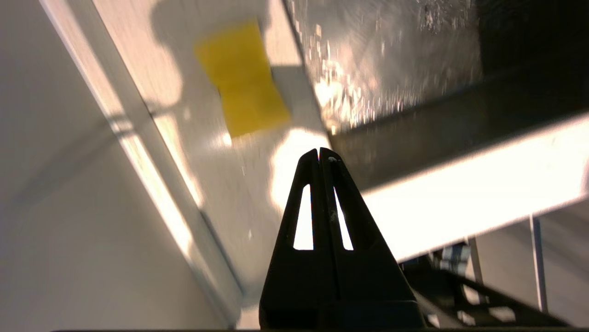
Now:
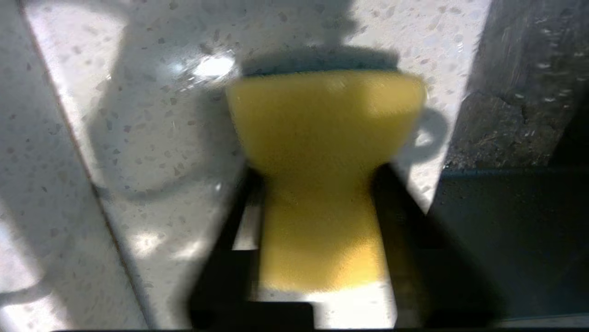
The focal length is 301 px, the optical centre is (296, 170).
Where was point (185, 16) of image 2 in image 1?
[182, 53]
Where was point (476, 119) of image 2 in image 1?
[409, 76]
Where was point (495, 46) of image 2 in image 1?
[397, 26]
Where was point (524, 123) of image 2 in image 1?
[448, 66]
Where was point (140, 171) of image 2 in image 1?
[182, 127]
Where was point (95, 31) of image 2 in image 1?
[153, 70]
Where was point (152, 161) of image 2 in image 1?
[185, 120]
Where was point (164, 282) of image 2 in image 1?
[208, 193]
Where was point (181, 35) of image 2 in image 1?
[183, 60]
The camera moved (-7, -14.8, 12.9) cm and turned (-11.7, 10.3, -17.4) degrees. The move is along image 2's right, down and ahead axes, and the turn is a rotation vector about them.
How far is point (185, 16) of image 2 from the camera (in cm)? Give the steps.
Same point in image 1: (182, 53)
Lens distortion: small
Without the rotation = (182, 53) rotated by (11.7, -10.3, 17.4) degrees = (157, -85)
Disparity in y = -85 - 16 = -101 px
Pixels from centre = -85 - 170 = -255 px
Depth = (focal length · move down - pixels from centre · move ahead) / disparity = (301 · (-14.8) - (-255) · 12.9) / (-101) = (-4454.8 - (-3289.5)) / (-101) = -1165.3 / (-101) = 11.5 cm
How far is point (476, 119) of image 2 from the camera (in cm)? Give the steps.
Same point in image 1: (409, 76)
Lens distortion: small
Without the rotation = (409, 76) rotated by (11.7, -10.3, 17.4) degrees = (389, 44)
Disparity in x = 389 - 476 = -87 px
Pixels from centre = 389 - 296 = 93 px
Depth = (focal length · move right - pixels from centre · move ahead) / disparity = (301 · (-7) - 93 · 12.9) / (-87) = (-2107 - 1199.7) / (-87) = -3306.7 / (-87) = 38.0 cm
